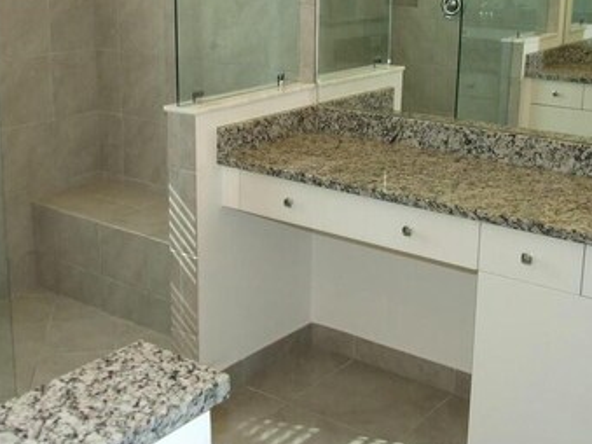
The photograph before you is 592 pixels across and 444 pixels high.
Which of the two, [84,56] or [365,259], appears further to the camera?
[84,56]

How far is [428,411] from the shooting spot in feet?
9.74

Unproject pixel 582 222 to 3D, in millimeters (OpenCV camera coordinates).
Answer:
(694, 1, 2126)

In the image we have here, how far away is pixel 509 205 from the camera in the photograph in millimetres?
2269

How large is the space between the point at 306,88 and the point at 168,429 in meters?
2.26

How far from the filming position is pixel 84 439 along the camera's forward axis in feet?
2.75

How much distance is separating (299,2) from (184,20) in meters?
0.48

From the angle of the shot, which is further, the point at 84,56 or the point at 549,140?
the point at 84,56

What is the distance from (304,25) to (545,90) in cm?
89

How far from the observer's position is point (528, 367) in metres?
2.30

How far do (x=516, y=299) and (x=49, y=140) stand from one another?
2.42m

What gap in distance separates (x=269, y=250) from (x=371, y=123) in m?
0.58

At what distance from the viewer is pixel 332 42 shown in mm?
3092

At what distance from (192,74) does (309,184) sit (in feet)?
1.82

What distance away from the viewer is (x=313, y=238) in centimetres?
330

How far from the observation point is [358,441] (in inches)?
110

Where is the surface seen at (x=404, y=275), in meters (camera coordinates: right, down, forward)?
(0.38, 0.19, 3.10)

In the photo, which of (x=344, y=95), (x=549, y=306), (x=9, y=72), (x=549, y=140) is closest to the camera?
(x=549, y=306)

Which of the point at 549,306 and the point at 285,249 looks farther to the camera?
the point at 285,249

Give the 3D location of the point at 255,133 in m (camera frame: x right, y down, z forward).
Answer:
(-0.13, -0.29, 2.89)

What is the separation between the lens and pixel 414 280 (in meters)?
3.08

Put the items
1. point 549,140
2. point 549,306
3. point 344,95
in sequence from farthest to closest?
point 344,95 > point 549,140 > point 549,306

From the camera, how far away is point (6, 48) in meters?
3.65
